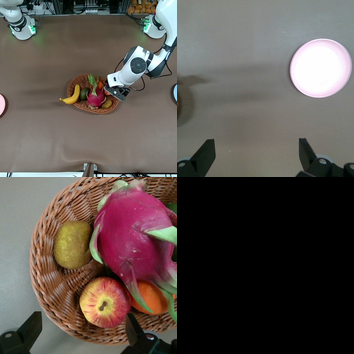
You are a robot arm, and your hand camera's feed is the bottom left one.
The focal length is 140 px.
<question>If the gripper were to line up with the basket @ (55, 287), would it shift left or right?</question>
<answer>left</answer>
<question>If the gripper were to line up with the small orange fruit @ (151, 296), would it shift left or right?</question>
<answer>right</answer>
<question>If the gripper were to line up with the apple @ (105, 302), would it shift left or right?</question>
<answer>right</answer>
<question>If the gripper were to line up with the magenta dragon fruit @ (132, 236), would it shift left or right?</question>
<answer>right</answer>
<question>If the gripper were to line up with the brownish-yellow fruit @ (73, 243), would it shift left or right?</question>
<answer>left</answer>
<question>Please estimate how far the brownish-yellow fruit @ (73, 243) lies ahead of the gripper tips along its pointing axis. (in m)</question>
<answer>0.023</answer>
